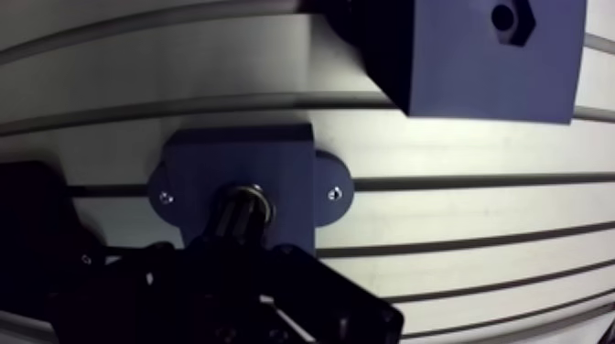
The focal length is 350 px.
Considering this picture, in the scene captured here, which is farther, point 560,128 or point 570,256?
point 570,256

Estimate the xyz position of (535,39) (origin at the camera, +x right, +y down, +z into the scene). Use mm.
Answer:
(82, -50, 97)

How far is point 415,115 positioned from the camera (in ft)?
0.363

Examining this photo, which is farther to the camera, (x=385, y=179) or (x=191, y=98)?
(x=385, y=179)

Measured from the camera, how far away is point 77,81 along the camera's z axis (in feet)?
0.548

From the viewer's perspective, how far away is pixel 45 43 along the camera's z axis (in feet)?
0.528

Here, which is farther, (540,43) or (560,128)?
(560,128)

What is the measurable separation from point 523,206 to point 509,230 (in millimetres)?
21

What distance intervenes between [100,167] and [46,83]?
0.215 feet

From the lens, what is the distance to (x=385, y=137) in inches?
7.42

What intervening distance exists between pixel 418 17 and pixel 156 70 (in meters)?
0.135

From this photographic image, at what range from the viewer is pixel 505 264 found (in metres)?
0.237

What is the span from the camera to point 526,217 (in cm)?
21.7

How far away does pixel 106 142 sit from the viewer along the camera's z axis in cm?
18.7

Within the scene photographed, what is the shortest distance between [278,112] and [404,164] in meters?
0.077

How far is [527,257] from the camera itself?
0.773 ft

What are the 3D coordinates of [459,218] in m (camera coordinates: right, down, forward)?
(0.103, 0.024, 0.215)
